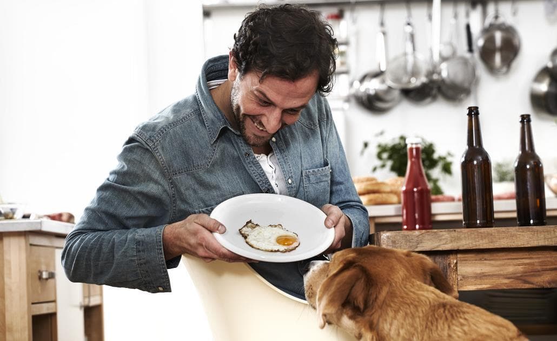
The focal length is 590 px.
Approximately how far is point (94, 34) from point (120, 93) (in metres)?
0.43

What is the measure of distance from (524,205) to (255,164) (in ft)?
2.74

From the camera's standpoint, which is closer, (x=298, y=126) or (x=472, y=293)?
(x=298, y=126)

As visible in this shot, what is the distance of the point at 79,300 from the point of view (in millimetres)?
3023

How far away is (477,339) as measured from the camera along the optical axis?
1219mm

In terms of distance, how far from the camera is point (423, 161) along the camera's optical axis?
4457 millimetres

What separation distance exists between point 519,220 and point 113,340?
259cm

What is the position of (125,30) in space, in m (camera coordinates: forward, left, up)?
(3.88, 1.00, 0.92)

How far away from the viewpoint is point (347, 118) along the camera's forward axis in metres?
5.00

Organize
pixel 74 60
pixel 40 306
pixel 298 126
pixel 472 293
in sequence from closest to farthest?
pixel 298 126
pixel 40 306
pixel 472 293
pixel 74 60

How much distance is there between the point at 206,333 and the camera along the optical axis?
5.24 feet

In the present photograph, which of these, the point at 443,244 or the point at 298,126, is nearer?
the point at 443,244

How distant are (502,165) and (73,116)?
10.3ft

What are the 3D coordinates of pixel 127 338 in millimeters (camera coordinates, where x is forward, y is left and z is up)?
(3531, 901, -997)

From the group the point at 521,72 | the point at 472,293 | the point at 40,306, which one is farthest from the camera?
the point at 521,72

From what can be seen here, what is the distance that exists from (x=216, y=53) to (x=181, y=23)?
1.18m

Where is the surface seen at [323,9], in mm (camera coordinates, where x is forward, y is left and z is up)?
(5020, -378, 1363)

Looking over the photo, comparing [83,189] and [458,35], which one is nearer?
[83,189]

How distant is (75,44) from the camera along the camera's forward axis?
12.6 feet

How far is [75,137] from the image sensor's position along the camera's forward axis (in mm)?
3787

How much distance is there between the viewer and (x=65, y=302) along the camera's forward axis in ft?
9.06

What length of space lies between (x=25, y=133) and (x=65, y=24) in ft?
2.49

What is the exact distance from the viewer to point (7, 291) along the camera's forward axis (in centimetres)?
222
